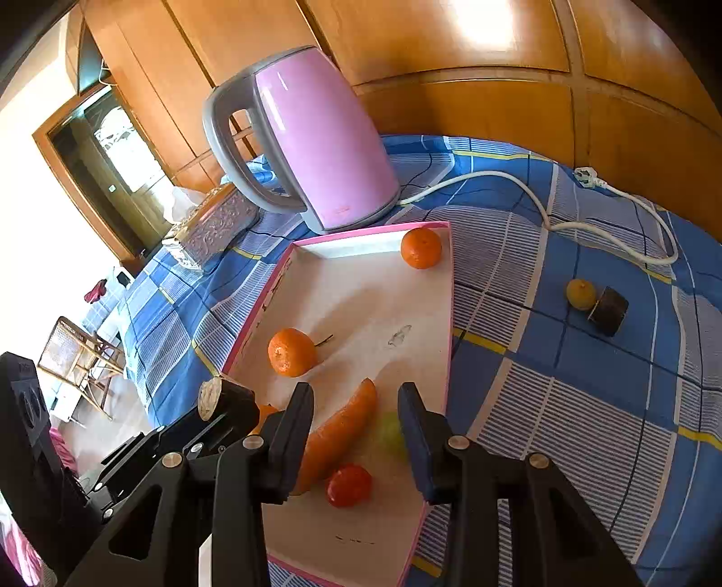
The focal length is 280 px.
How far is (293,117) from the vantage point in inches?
9.07

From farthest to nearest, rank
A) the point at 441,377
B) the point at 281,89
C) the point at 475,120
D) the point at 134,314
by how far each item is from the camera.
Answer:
the point at 134,314
the point at 475,120
the point at 281,89
the point at 441,377

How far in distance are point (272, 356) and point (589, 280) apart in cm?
28.3

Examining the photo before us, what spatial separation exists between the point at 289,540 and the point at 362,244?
279 millimetres

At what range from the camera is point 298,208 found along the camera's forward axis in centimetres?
31.2

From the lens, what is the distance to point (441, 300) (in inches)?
8.81

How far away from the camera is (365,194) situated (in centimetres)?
30.6

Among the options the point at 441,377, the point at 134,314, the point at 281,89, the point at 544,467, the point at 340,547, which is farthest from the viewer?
the point at 134,314

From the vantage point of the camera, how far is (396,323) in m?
0.228

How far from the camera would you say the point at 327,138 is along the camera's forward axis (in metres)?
0.253

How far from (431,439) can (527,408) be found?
122 mm

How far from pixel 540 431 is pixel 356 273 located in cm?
22.2

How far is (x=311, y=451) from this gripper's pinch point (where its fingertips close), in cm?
6.2

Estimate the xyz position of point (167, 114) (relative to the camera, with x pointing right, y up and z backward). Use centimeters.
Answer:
(-69.2, 74.0, -63.8)

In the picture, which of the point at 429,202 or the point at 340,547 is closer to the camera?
the point at 340,547

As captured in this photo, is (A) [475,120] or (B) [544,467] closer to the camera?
(B) [544,467]

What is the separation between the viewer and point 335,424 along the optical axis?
0.169 meters

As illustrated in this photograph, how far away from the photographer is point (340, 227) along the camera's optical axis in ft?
1.082

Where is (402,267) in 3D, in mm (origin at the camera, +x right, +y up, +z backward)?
(46, 46, -263)

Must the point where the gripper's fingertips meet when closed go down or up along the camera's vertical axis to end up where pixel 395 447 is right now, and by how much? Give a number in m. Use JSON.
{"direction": "down", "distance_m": 0.047}

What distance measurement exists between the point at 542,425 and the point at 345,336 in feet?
0.568

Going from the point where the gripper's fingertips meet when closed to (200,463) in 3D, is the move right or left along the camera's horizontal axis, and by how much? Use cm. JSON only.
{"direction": "left", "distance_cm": 4.9}

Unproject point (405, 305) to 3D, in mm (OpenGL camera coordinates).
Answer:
(44, 9, -236)

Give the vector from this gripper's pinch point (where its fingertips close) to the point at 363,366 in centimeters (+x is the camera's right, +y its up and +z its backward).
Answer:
(0.6, -0.4, -8.5)

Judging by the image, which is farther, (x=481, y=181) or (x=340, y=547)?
(x=481, y=181)

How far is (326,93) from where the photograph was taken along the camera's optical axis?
0.222 m

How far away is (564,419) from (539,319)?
0.273 feet
